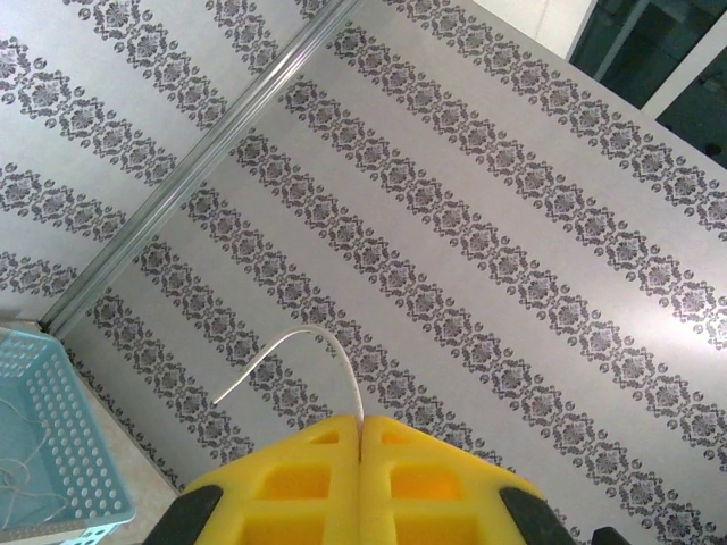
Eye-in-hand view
> I'd like the distance from the camera to the point at (658, 375).
1. 65.9 cm 2. 134.7 cm
1. 65.9 cm
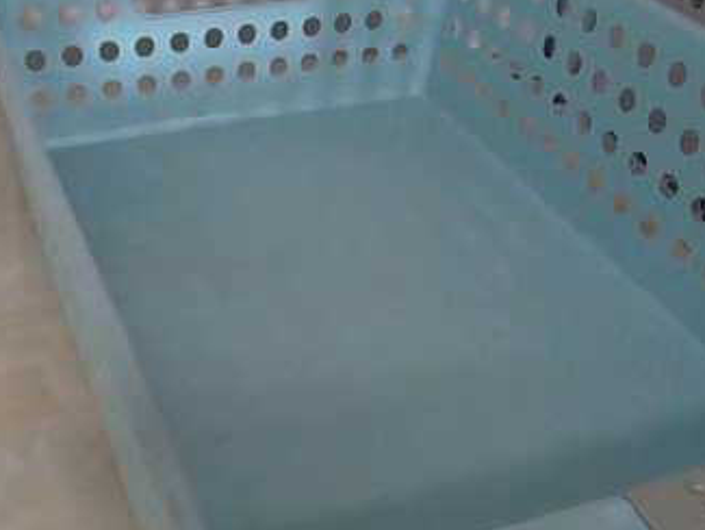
> I'd like the distance from the camera to the point at (523, 289).
1. 30.4 cm 2. 61.3 cm 3. 248.9 cm 4. 123.5 cm
1. 30.4 cm
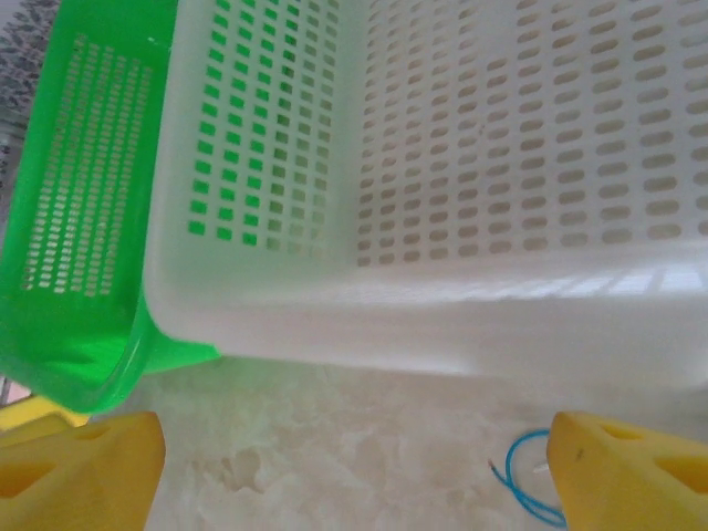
> I'd like the distance from the camera to the point at (313, 126).
1. 57.7 cm 2. 17.8 cm 3. 26.3 cm 4. 39.0 cm
3. 26.3 cm
